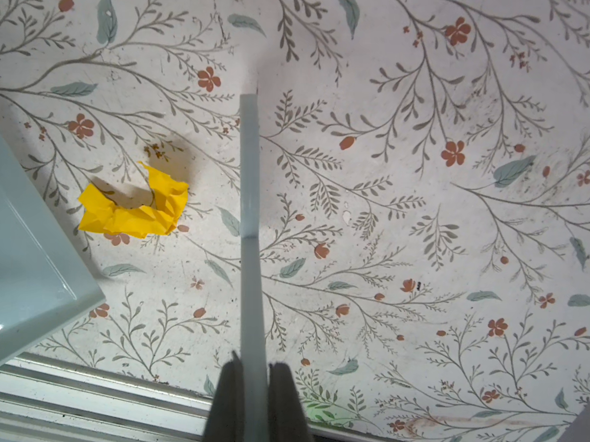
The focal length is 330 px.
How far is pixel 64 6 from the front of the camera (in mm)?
171

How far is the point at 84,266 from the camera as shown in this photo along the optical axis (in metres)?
0.23

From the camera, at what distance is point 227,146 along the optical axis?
8.63 inches

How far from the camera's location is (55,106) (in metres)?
0.19

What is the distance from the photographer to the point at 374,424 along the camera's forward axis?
1.124 feet

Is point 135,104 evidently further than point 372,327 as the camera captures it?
No

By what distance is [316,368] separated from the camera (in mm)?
305

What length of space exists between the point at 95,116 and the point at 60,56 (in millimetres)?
37

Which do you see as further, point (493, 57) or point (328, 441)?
point (328, 441)

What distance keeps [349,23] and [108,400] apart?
338 mm

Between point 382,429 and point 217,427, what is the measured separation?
0.33 m

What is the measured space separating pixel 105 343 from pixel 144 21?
0.23 meters

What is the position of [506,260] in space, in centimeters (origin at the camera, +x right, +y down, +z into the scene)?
(17.0, 2.8, 29.4)

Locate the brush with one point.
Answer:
[251, 215]

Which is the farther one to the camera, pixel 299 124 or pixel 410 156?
pixel 410 156

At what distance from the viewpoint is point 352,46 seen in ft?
0.69

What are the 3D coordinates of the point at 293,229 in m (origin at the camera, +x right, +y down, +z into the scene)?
(-0.003, 0.005, 0.250)

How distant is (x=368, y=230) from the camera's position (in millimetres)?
262
